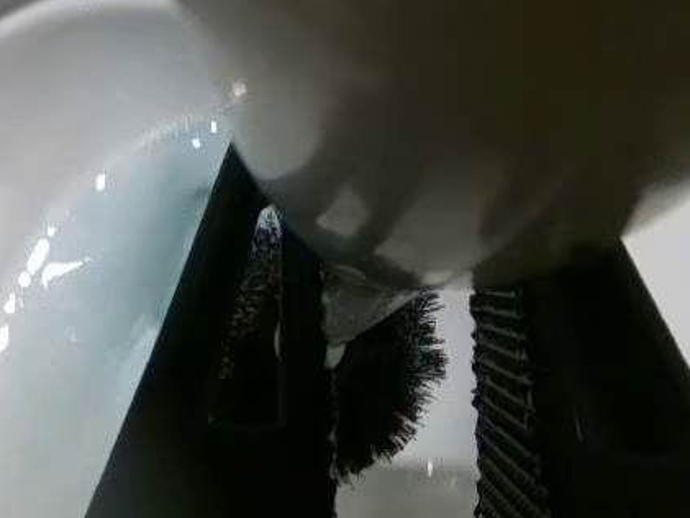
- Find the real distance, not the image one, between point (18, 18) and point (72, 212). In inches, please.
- That's roughly 4.1in.
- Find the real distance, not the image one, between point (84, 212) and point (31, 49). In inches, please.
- That's roughly 3.4in.
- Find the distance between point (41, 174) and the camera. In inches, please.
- Maybe 17.4in.
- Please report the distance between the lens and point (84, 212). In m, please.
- 0.462m, roughly.
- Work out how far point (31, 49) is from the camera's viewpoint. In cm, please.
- Around 39.9cm.
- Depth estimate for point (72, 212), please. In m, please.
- Looks like 0.459m.
